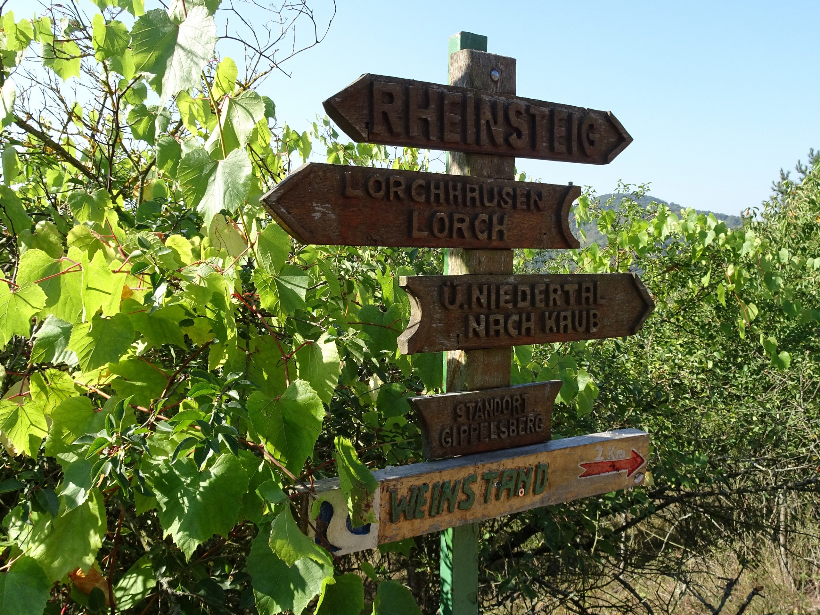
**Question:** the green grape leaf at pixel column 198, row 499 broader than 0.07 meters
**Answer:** yes

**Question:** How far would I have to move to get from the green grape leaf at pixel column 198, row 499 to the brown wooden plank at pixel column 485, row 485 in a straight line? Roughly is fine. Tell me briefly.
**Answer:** Around 0.6 meters, point to point.

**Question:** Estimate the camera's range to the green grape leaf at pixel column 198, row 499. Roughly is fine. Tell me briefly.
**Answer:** The depth is 1.3 meters.

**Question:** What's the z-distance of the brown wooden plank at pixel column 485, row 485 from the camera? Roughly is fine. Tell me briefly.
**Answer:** It's 1.7 meters away.

